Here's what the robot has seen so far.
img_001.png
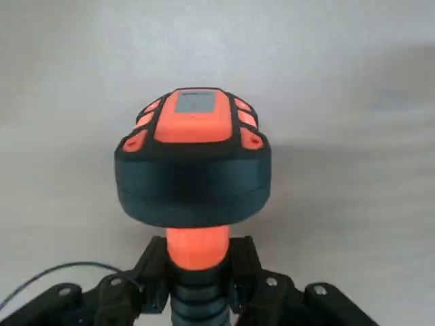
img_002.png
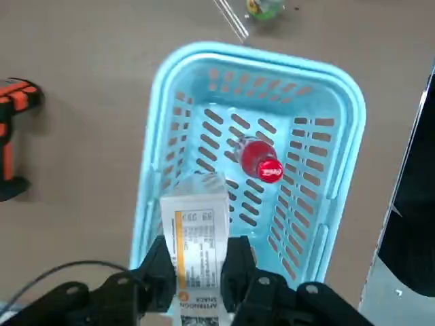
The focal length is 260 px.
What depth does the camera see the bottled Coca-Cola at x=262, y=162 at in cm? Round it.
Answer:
Roughly 29 centimetres.
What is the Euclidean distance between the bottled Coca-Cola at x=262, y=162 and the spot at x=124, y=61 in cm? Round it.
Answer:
Roughly 30 centimetres.
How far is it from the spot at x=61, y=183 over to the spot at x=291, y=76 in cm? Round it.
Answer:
Roughly 43 centimetres.
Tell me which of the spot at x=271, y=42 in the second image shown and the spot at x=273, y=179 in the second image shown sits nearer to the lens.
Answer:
The spot at x=273, y=179 in the second image shown.
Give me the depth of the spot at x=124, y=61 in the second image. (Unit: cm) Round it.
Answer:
Roughly 43 centimetres.
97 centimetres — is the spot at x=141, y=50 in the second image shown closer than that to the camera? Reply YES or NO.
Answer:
YES.
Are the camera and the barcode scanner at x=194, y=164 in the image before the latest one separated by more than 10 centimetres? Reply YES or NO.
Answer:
NO.
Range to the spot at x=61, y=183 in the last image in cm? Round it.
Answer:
Roughly 47 centimetres.
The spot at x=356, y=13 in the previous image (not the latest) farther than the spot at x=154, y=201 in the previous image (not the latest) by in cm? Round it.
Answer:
Roughly 10 centimetres.
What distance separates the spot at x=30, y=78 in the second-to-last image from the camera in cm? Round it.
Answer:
Roughly 19 centimetres.
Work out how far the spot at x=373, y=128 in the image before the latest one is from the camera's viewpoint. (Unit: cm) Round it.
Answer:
Roughly 20 centimetres.
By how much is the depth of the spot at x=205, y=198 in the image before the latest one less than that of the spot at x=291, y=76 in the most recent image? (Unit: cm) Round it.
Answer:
20 centimetres.
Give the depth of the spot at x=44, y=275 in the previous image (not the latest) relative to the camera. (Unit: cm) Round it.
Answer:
Roughly 24 centimetres.
